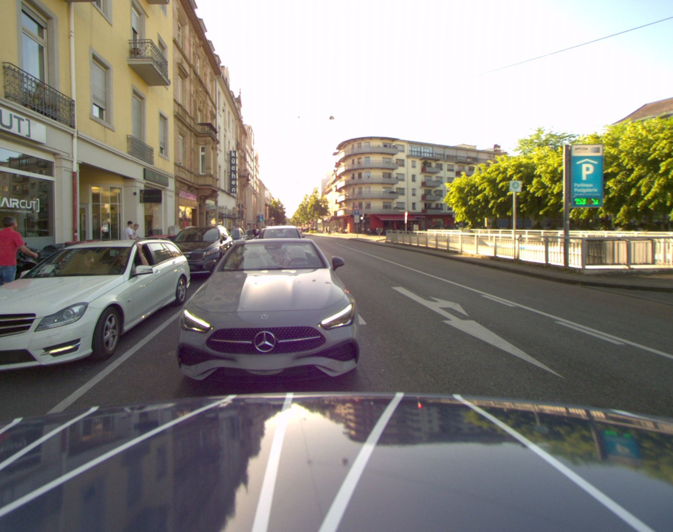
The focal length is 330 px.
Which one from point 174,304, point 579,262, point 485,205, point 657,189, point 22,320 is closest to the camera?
point 22,320

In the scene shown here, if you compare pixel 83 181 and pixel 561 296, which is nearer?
pixel 561 296

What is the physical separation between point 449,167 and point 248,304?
75950 millimetres

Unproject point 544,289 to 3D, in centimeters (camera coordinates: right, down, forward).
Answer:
(536, 57, 964)

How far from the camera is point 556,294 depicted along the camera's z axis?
901 cm

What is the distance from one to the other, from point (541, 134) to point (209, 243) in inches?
1892

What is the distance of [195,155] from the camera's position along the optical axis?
2165cm

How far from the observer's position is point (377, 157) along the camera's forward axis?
60926 millimetres

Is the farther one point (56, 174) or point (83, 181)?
point (83, 181)

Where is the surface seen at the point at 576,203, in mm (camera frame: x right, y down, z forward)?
(7439, -2040, 11367)

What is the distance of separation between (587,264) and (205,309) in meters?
11.4

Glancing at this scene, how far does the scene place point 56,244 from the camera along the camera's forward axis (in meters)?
8.47

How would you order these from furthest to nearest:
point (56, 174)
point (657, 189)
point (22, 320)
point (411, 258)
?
point (657, 189)
point (411, 258)
point (56, 174)
point (22, 320)

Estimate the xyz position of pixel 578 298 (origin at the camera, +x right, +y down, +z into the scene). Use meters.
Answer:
(5.57, 0.69, 8.72)

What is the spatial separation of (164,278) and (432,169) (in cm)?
6791

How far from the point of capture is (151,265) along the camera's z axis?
5299mm

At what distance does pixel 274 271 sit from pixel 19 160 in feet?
30.7

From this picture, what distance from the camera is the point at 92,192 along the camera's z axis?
13.6m

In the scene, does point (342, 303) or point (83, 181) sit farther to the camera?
point (83, 181)

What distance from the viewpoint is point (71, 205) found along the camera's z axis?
8.73 meters

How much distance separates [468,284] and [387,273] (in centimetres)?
276

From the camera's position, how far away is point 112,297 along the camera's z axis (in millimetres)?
3971

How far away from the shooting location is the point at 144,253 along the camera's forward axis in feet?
17.5
